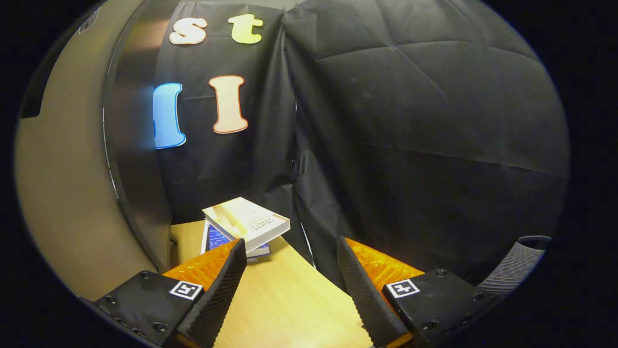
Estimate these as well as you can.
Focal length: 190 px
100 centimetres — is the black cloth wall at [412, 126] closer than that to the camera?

Yes.

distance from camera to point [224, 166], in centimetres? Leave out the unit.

73.1

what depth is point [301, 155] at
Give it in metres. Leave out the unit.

0.872

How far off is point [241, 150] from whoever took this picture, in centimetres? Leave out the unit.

77.4

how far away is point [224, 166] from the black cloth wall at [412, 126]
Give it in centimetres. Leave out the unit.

72.1

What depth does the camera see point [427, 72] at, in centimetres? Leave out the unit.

36.3

